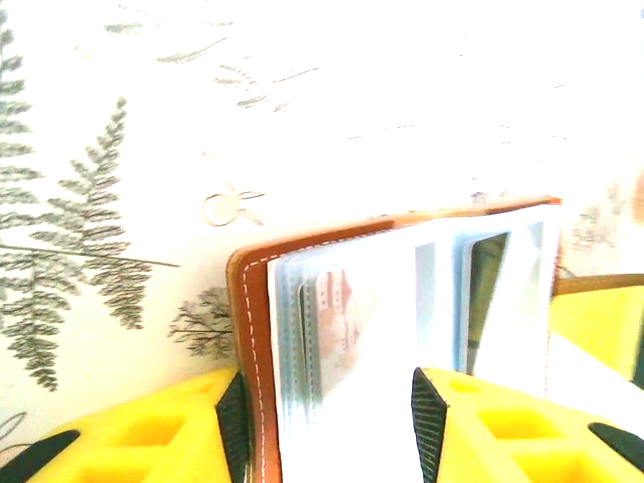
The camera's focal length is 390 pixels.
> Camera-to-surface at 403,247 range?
4.8 inches
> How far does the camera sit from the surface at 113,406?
3.4 inches
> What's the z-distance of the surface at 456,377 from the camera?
3.2 inches
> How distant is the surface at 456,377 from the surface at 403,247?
1.9 inches
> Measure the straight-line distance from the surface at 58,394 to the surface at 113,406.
0.4 inches
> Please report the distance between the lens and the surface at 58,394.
3.2 inches
